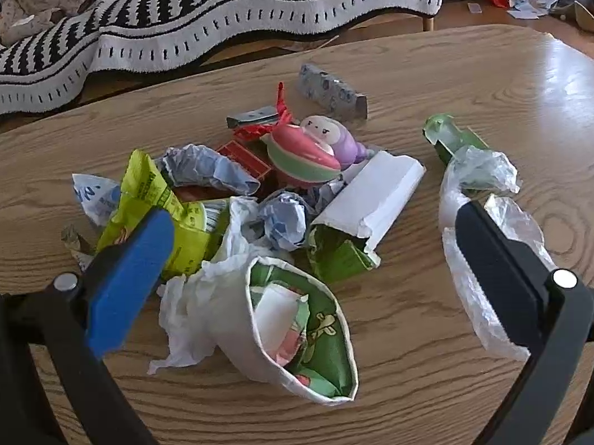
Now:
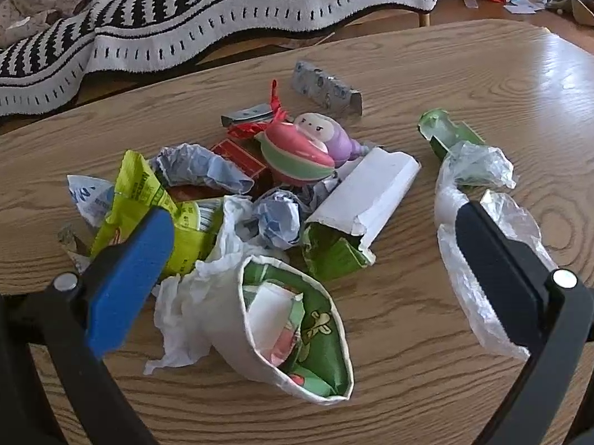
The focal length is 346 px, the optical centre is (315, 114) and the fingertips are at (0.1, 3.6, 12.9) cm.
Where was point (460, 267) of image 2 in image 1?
[464, 270]
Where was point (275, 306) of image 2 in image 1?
[281, 307]
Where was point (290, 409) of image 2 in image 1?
[292, 410]
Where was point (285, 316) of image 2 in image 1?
[291, 317]
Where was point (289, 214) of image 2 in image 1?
[295, 216]
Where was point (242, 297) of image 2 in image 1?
[249, 297]
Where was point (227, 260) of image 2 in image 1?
[233, 261]
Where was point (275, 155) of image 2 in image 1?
[281, 157]
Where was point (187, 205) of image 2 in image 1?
[193, 205]
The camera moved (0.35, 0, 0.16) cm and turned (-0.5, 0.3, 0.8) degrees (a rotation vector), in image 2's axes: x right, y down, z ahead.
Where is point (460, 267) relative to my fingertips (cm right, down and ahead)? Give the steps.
In image 1: (464, 270)
Lens distortion: too large to triangulate
Depth by eye: about 17.7 cm
Right of the camera: about 8.6 cm
Down from the camera: about 9.1 cm
From the fingertips = (right, down, depth) - fingertips = (8.6, 9.1, 17.7) - (0.1, 3.6, 12.9) = (8.5, 5.5, 4.8) cm
Between the fingers? no
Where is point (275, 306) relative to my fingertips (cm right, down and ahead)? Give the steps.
In image 1: (281, 307)
Lens distortion: too large to triangulate
Depth by eye: about 15.8 cm
Right of the camera: about -2.0 cm
Down from the camera: about 9.9 cm
From the fingertips = (right, down, depth) - fingertips = (-2.0, 9.9, 15.8) - (0.1, 3.6, 12.9) = (-2.1, 6.3, 2.9) cm
Between the fingers? no
